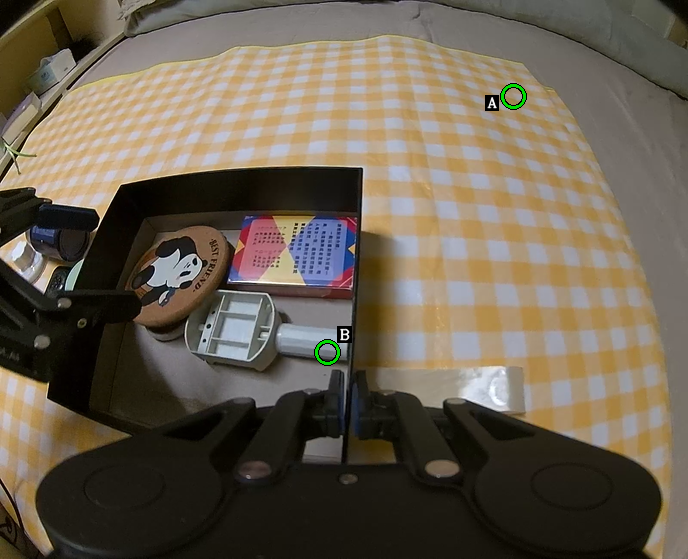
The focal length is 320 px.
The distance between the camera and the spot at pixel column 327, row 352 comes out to 7.6 in.
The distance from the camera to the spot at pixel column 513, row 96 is 13.5 in.
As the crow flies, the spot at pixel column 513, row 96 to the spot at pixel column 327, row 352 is 16.8 in.
